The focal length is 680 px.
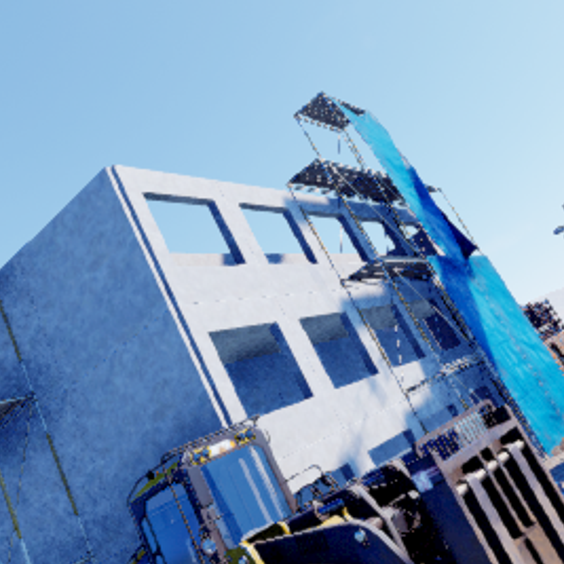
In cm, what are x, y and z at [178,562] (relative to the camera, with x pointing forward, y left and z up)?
(1146, 164, -445)

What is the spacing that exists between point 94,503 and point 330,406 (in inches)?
245

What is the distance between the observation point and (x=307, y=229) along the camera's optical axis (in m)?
22.9

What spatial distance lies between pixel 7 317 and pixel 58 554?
601cm

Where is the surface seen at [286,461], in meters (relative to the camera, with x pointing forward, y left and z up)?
(15.56, -0.13, -3.92)

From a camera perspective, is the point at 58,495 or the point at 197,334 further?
the point at 58,495

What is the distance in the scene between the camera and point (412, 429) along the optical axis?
2075cm

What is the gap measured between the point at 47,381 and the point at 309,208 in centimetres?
1063

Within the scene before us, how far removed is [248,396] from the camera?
22497 millimetres

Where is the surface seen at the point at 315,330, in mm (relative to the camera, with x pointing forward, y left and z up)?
(24877, -1274, -1668)

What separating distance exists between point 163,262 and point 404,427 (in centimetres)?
909

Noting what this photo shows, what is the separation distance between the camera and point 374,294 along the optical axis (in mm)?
24124

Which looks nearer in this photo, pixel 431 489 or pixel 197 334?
pixel 431 489

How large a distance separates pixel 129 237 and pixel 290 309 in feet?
17.2

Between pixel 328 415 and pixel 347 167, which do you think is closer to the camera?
pixel 328 415

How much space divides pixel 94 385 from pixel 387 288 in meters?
12.1

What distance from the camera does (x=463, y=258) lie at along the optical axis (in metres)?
26.6

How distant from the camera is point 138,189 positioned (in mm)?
16925

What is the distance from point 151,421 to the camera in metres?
16.0

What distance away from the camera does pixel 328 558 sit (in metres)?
8.52

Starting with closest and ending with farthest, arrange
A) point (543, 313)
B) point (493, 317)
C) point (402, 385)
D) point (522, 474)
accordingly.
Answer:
point (522, 474) → point (402, 385) → point (493, 317) → point (543, 313)

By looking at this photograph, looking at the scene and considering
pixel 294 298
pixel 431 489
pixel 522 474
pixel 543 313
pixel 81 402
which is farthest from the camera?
pixel 543 313

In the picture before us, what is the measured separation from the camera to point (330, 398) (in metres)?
18.3
